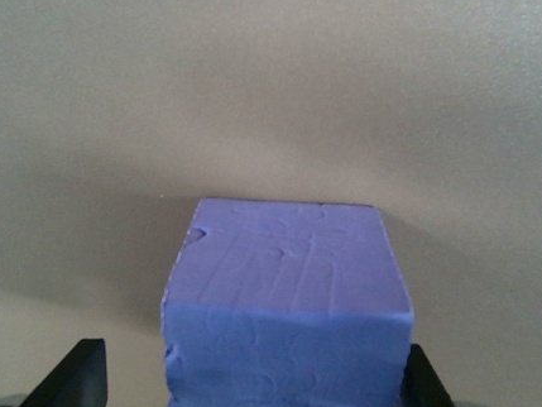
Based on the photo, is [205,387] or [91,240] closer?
[205,387]

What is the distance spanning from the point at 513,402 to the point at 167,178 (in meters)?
0.159

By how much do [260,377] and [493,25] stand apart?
113 mm

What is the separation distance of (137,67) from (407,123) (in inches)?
3.26

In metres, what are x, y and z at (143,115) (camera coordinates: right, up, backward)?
(-0.039, 0.027, -0.151)

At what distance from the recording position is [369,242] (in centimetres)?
14.0

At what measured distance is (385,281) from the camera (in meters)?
0.122

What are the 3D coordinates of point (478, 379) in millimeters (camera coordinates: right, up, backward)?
(80, -68, -189)

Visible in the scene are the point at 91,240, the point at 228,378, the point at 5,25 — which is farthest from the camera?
the point at 91,240

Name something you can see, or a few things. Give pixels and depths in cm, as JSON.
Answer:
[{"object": "purple block", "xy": [284, 316], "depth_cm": 11.1}]

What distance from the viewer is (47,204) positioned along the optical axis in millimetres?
166

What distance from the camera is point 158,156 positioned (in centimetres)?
15.6

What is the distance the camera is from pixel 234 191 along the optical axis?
160 mm

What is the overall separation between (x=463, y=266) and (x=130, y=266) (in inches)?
4.56

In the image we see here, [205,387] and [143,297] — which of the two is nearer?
[205,387]

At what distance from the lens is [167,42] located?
14.1 centimetres

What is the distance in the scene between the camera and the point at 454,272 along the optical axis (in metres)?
0.169

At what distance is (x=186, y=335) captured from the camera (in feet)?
0.375
